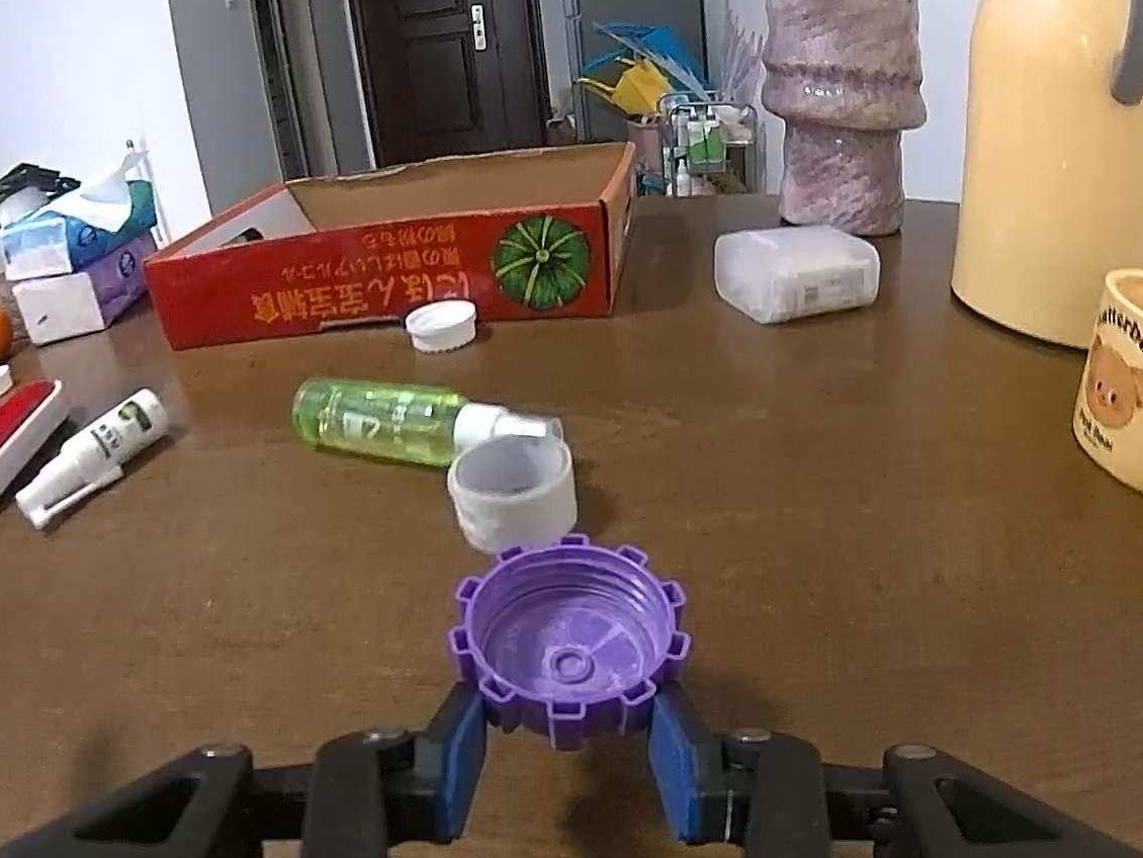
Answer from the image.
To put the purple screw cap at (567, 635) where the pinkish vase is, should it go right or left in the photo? right
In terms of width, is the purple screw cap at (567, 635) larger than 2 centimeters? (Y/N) Y
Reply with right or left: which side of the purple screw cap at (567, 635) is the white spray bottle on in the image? left
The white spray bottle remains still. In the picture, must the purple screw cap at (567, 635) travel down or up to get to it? up
